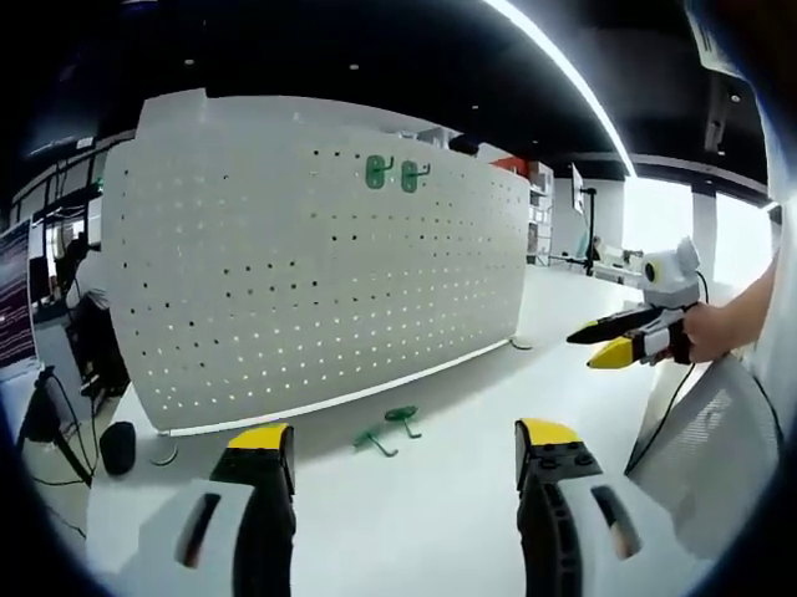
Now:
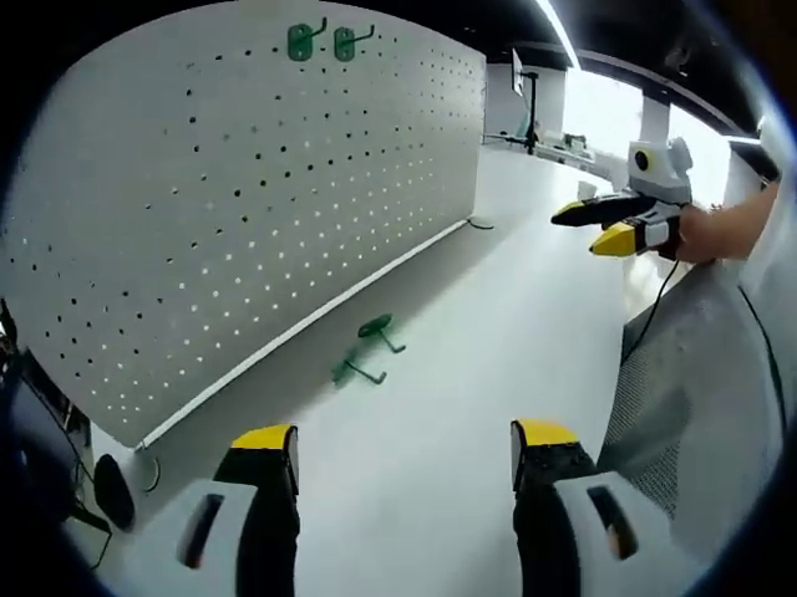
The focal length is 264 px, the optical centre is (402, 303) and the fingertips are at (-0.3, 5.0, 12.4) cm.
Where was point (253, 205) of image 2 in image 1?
[324, 295]
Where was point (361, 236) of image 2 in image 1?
[407, 341]
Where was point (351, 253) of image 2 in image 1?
[396, 352]
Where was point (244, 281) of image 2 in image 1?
[304, 350]
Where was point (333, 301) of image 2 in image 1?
[371, 389]
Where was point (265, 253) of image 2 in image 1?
[326, 334]
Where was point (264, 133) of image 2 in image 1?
[343, 241]
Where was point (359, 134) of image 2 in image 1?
[416, 254]
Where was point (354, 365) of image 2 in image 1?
[375, 439]
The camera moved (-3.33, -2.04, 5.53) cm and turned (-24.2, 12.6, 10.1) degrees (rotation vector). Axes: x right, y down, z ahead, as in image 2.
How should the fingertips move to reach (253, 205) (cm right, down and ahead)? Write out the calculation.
In image 1: (324, 295)
Lens distortion: too large to triangulate
Depth by eye ≈ 19.6 cm
Right of the camera ≈ -13.2 cm
Down from the camera ≈ -8.7 cm
Offset = (right, down, depth) - fingertips = (-13.2, -8.7, 19.6) - (-0.3, 5.0, 12.4) = (-12.9, -13.7, 7.2) cm
Would the fingertips close on that exact spot? no
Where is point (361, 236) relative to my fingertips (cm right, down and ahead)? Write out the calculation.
In image 1: (407, 341)
Lens distortion: too large to triangulate
Depth by eye ≈ 32.2 cm
Right of the camera ≈ -5.1 cm
Down from the camera ≈ -8.4 cm
Offset = (right, down, depth) - fingertips = (-5.1, -8.4, 32.2) - (-0.3, 5.0, 12.4) = (-4.8, -13.4, 19.8) cm
Would the fingertips close on that exact spot? no
